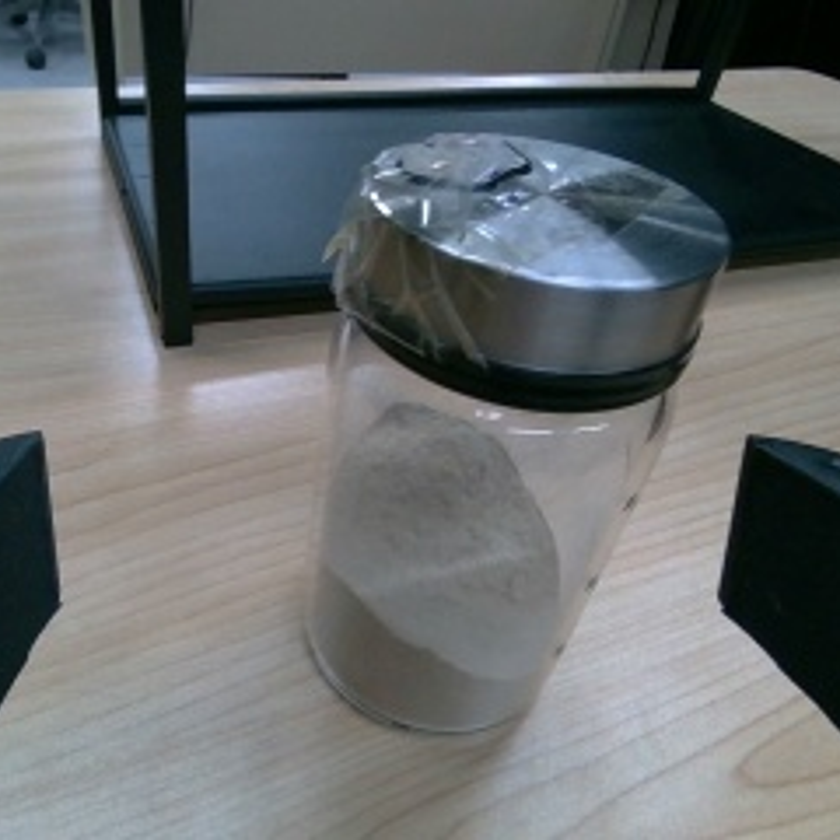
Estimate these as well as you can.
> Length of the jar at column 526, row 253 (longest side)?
116 millimeters
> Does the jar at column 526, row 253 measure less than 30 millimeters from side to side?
no
